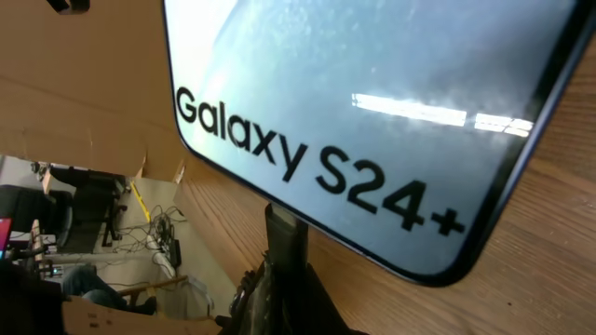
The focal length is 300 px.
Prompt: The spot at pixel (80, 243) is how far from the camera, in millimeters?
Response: 3221 mm.

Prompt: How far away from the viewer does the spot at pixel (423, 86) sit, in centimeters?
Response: 3.9 cm.

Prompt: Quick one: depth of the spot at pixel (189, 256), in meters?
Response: 2.322 m.

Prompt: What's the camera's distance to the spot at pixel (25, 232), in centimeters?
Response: 280.7 cm.

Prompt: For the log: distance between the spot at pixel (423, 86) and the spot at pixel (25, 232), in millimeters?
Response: 3814 mm.

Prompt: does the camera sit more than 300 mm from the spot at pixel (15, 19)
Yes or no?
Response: Yes.

